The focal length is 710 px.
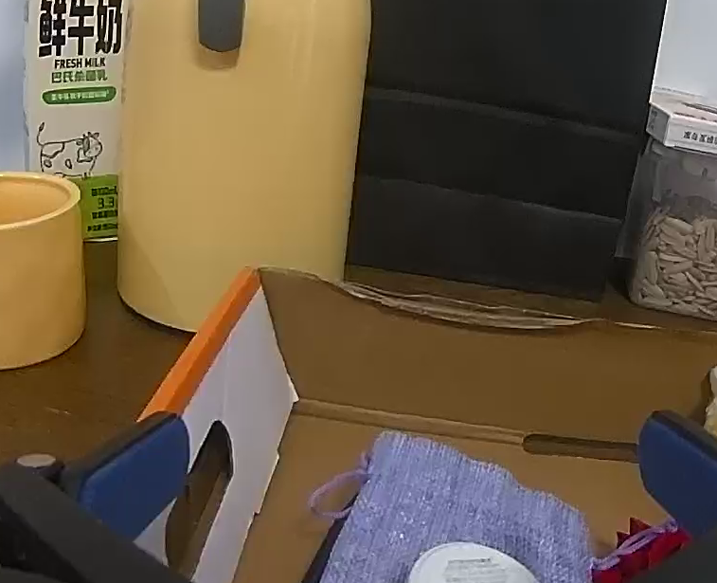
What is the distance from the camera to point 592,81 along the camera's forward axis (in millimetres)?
444

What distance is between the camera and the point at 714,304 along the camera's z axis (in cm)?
47.7

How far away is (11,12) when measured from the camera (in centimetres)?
58.9

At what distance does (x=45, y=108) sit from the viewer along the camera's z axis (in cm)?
43.2

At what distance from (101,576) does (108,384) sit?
0.284 m

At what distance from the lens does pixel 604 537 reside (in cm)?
26.9

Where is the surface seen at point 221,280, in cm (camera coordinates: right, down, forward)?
(-7.3, -0.6, 37.4)

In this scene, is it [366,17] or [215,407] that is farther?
[366,17]

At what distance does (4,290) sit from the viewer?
0.315m

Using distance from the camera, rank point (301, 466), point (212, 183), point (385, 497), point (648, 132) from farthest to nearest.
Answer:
point (648, 132) → point (212, 183) → point (301, 466) → point (385, 497)

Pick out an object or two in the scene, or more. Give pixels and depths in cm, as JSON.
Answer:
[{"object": "purple knit pouch", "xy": [447, 509], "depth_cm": 22.4}, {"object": "open cardboard box", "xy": [420, 350], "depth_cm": 31.3}, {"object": "white round disc", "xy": [475, 581], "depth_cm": 17.2}]

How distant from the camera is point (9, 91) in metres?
0.620

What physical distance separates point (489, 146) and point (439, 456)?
0.285 metres

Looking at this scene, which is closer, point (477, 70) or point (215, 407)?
point (215, 407)

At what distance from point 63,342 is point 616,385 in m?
0.278

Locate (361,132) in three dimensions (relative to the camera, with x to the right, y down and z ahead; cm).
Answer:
(0.1, -11.0, 48.2)

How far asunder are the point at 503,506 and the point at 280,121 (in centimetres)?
21.6

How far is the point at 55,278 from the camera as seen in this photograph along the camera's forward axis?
335 mm
